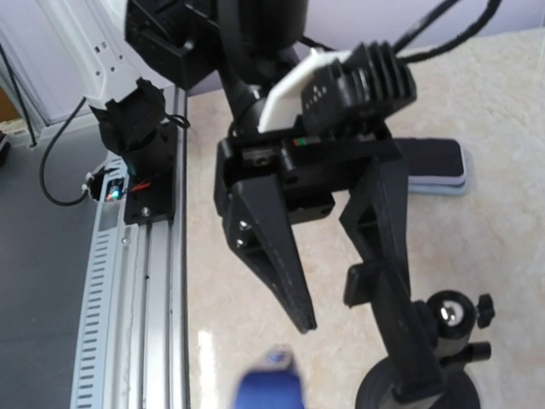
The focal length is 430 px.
Between point (413, 227) and point (529, 91), which is at greater depth?
point (529, 91)

whats closer to the camera point (48, 220) or point (230, 387)
point (230, 387)

So how far is point (231, 21) from point (230, 387) (cm)?
33.3

How far back from the lens is point (231, 21) (cm)?
23.1

Point (266, 96) and point (329, 259): which of them is farther from the lens?
point (329, 259)

Let me check the distance from point (329, 259) to point (266, 96). Answer in cm.
26.9

